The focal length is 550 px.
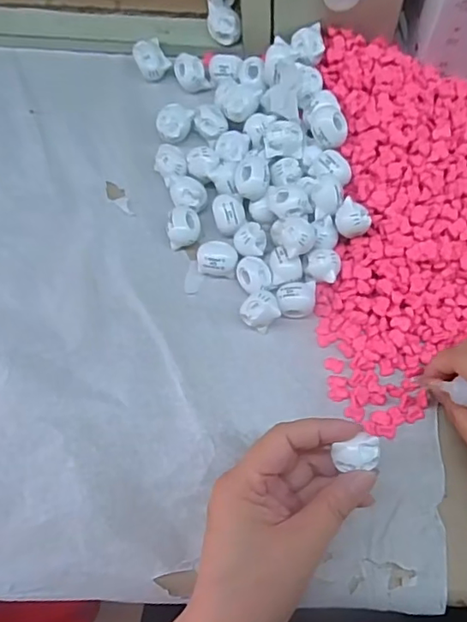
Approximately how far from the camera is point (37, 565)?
29.5 cm

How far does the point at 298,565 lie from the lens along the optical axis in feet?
0.812

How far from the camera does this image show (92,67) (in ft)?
1.446

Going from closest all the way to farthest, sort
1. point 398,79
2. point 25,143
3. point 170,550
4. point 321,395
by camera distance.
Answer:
point 170,550 → point 321,395 → point 398,79 → point 25,143

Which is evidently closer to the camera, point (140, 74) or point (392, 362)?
point (392, 362)

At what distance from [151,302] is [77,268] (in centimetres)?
5.6

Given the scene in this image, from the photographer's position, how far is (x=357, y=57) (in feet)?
1.283

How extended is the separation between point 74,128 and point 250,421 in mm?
248

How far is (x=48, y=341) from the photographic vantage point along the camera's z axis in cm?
35.0

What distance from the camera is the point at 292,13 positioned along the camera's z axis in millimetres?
400

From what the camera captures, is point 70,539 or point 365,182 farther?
point 365,182

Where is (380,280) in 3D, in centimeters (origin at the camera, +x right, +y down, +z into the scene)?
(9.3, -1.8, 34.4)

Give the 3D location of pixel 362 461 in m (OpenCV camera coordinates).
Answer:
(0.067, 0.079, 0.272)

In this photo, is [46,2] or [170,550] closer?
[170,550]

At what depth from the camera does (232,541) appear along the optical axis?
25.0cm

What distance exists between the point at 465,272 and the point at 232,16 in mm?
243

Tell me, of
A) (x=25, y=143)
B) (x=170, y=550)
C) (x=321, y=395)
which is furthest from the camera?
(x=25, y=143)

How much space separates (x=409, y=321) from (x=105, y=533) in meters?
0.219

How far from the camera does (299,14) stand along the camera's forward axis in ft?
1.311

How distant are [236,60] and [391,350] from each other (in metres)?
0.234

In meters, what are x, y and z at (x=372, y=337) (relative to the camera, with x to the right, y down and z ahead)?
(0.087, 0.017, 0.337)

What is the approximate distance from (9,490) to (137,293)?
0.459ft

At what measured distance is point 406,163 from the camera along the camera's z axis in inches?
13.85
